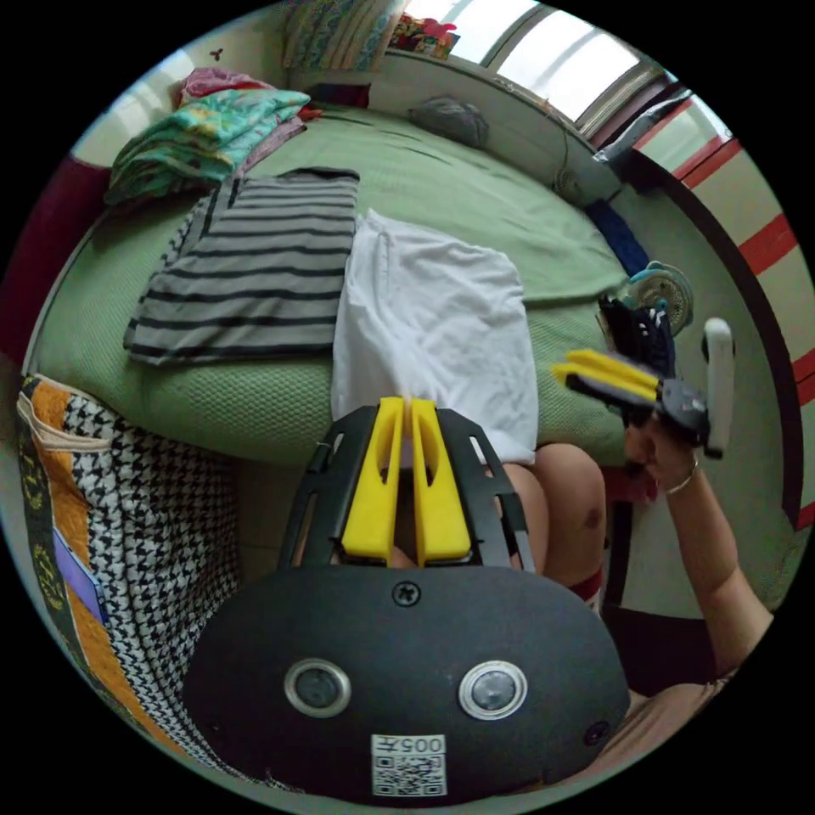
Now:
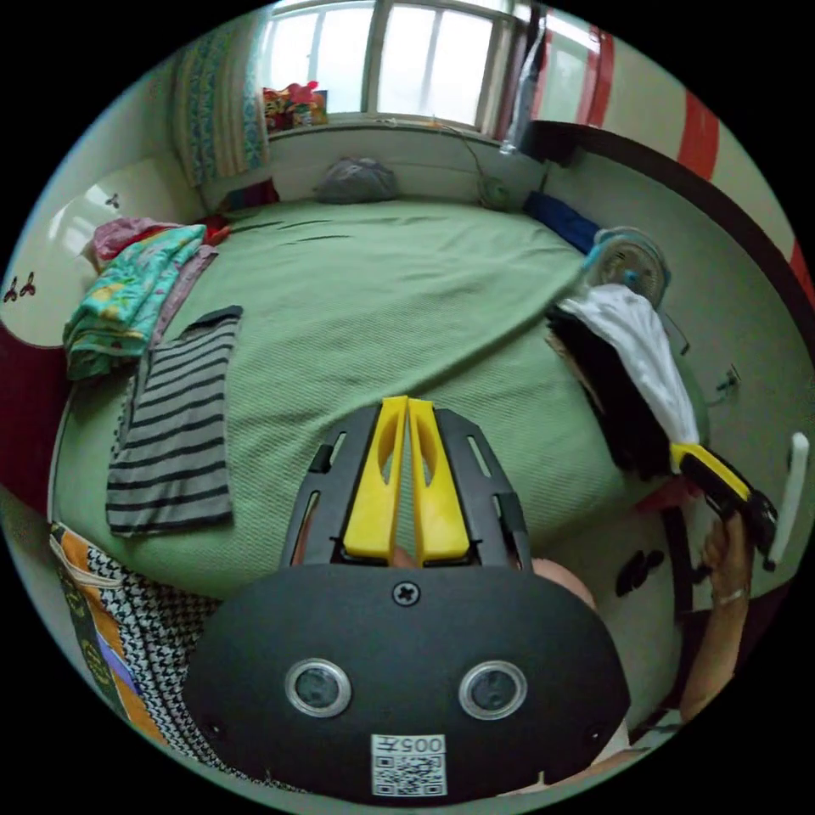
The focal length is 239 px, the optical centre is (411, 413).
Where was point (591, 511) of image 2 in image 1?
[604, 448]
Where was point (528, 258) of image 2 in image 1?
[588, 251]
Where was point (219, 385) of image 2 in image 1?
[346, 225]
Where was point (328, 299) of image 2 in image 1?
[445, 205]
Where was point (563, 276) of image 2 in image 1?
[611, 278]
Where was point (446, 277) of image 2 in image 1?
[533, 235]
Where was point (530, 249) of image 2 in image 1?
[590, 245]
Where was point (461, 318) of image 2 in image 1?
[544, 271]
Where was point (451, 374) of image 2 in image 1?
[540, 306]
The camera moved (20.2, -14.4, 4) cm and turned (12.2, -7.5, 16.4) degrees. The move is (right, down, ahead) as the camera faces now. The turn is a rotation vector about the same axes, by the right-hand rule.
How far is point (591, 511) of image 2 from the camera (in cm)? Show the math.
Same point in image 1: (604, 448)
Lens distortion: too large to triangulate
Depth ~ 33.5 cm
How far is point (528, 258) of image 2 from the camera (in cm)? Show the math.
Same point in image 1: (588, 251)
Lens distortion: too large to triangulate
Depth ~ 75.0 cm
